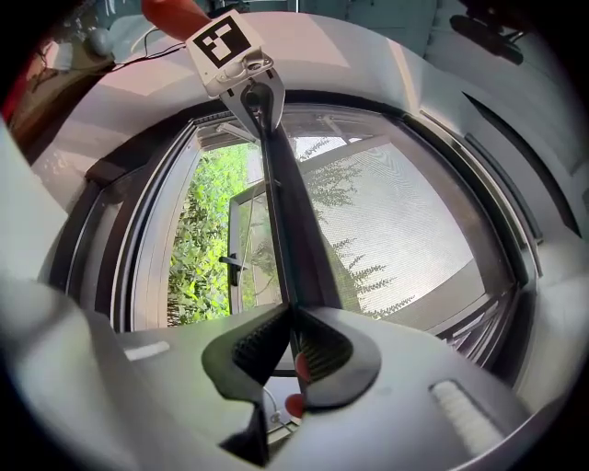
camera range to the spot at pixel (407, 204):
35.9 centimeters.
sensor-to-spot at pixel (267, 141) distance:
18.8 centimeters.
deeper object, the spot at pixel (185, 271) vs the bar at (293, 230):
The spot at pixel (185, 271).
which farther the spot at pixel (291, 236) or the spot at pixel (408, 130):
The spot at pixel (408, 130).
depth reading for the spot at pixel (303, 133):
43.5 centimeters.
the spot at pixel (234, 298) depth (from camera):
42.1 centimeters.
